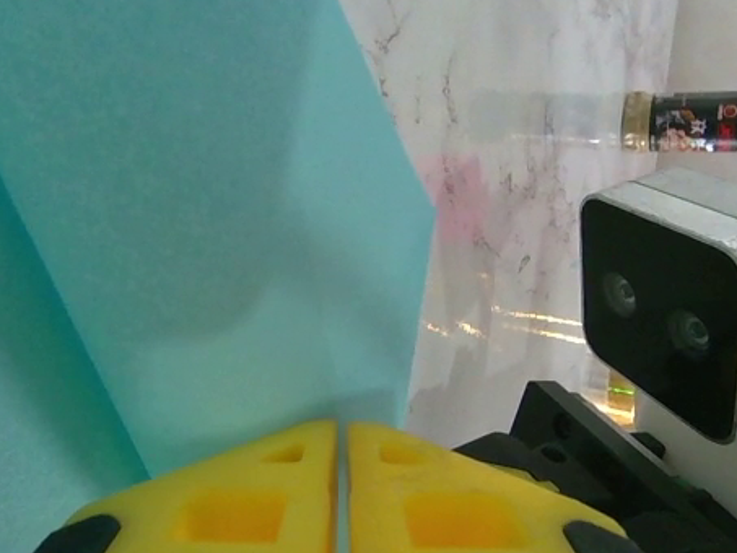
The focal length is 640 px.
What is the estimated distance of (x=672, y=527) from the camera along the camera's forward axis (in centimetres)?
12.7

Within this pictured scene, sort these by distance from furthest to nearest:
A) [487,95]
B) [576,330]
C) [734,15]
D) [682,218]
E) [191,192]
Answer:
[734,15], [576,330], [487,95], [682,218], [191,192]

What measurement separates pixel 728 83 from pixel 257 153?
2.240 ft

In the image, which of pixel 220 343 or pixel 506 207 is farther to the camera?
pixel 506 207

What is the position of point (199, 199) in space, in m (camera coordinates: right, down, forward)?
(-0.022, -0.010, 0.083)

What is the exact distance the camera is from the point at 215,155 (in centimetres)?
8.5

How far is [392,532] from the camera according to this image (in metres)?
0.06

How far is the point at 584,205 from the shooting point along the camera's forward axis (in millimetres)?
136

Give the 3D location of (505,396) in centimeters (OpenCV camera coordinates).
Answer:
(5.4, 4.8, 25.8)

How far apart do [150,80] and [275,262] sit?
0.107ft

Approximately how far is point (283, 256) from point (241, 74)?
0.090ft

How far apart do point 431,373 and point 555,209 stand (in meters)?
0.14

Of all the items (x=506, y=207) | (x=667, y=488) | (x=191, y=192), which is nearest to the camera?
(x=191, y=192)

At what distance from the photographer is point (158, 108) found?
0.250ft

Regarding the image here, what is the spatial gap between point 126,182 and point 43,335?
2.1 centimetres

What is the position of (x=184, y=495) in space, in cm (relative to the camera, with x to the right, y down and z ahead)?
(-2.0, 2.4, 6.8)

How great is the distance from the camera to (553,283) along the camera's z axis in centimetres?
30.6

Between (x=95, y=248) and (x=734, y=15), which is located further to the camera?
(x=734, y=15)

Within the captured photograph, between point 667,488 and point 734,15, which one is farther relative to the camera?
point 734,15

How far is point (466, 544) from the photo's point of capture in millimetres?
73

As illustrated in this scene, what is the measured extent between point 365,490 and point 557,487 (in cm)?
8.1

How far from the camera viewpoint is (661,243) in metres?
0.12

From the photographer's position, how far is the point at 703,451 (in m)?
0.15
